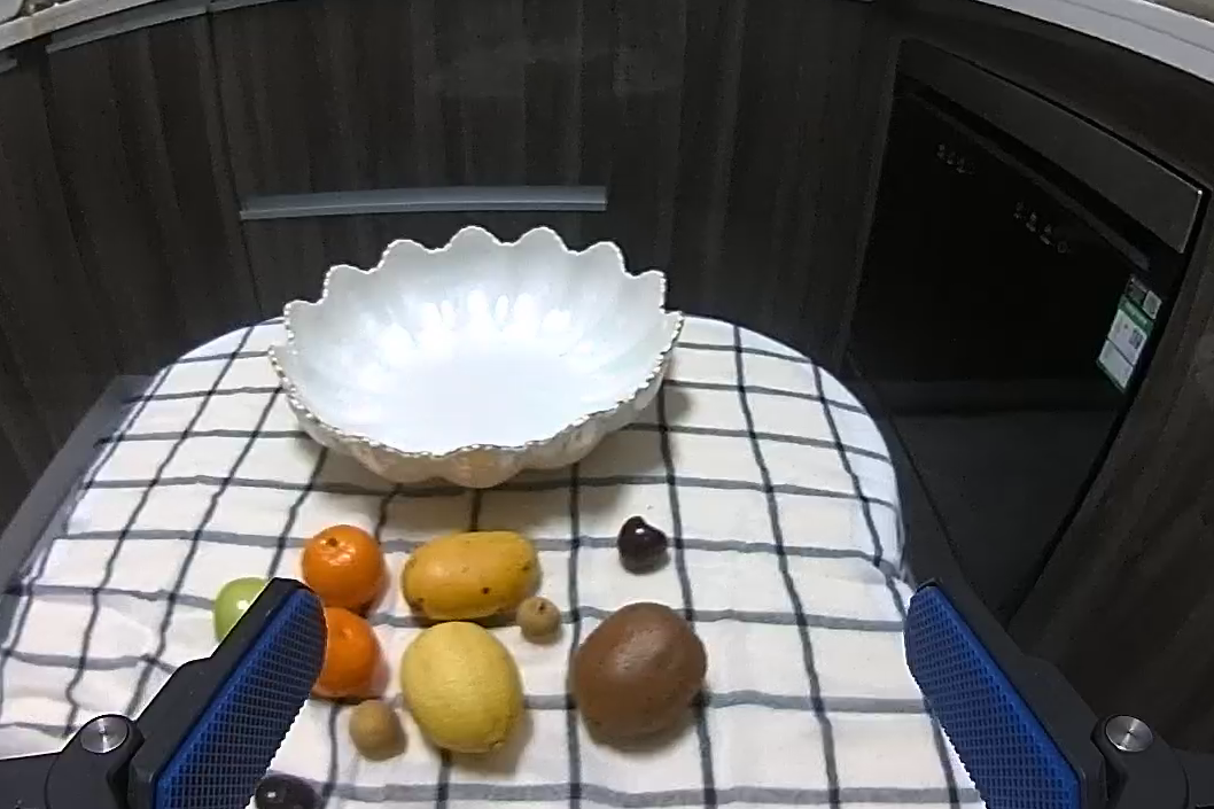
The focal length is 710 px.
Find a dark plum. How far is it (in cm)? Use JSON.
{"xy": [286, 802], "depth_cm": 24.0}
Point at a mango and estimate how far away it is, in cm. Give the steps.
Location: (473, 575)
Edge pixels: (399, 578), (542, 578)
Size in the image = 542 - 399 = 143 px
Real size ≈ 7.6 cm
Distance = focal length * real size / size in the image = 710 * 7.6 / 143 = 37.7 cm
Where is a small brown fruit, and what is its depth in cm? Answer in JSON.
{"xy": [376, 728], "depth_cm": 28.0}
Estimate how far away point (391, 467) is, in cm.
39.3
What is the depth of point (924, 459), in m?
0.863
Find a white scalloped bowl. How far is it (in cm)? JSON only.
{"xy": [479, 367], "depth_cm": 54.3}
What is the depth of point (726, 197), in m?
1.026
